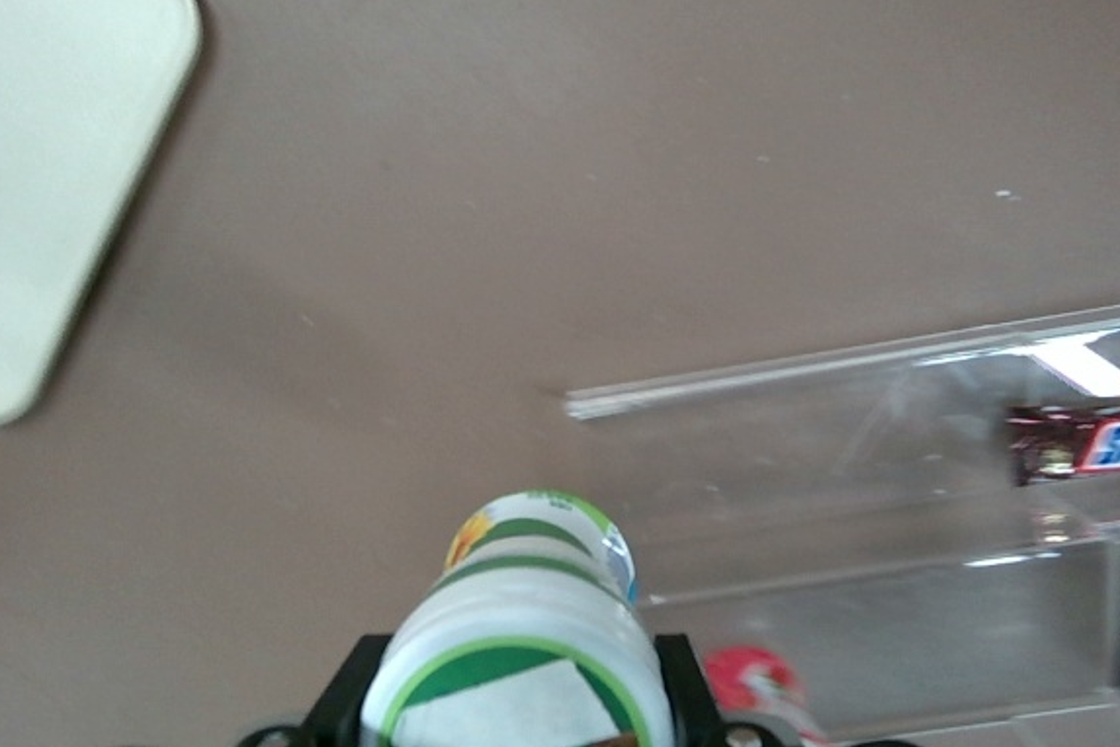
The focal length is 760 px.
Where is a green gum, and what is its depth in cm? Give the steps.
Pixel: (515, 712)
Endpoints: (372, 680), (663, 680)
Apparent span = 663 - 372 = 291 px
True span ≈ 4.8 cm
Depth = focal length * true span / apparent span = 760 * 4.8 / 291 = 12.5 cm
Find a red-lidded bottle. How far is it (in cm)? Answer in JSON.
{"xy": [753, 683], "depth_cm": 31.3}
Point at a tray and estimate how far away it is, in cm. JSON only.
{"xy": [40, 167], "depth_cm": 38.7}
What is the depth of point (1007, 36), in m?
0.365
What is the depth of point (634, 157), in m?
0.381
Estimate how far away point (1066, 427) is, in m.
0.358
